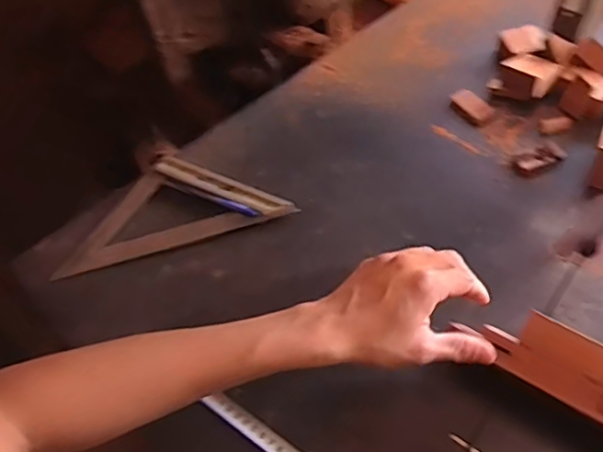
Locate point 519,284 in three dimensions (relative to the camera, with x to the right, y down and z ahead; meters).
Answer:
(0.217, 0.058, 0.562)

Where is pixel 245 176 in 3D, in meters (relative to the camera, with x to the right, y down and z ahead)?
(-0.062, -0.057, 0.695)

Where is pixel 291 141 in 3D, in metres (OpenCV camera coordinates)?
(-0.010, -0.104, 0.724)

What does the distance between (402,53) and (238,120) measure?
9.83 inches

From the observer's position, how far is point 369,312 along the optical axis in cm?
44.4

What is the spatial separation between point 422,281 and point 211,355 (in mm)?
164

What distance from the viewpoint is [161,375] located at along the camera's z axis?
41.1cm

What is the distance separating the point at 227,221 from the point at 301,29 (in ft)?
1.446

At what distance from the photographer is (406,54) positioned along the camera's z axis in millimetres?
809

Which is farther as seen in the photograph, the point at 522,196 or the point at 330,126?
the point at 330,126

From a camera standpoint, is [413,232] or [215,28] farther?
[215,28]

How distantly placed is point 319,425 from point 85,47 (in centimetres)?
94.9

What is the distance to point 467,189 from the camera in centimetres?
63.6

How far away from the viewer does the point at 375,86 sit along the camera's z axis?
76.1cm

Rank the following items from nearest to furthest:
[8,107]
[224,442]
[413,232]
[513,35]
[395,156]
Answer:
[224,442] < [413,232] < [395,156] < [513,35] < [8,107]

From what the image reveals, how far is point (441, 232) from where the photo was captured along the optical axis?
603mm

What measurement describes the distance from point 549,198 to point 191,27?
0.620 meters

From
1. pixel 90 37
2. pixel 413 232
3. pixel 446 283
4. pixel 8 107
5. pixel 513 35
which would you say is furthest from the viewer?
pixel 8 107

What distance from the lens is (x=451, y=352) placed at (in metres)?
0.446

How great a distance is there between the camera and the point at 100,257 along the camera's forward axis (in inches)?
25.59

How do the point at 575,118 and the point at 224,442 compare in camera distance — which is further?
the point at 575,118

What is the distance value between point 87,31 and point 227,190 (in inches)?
26.36

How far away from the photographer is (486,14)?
843mm
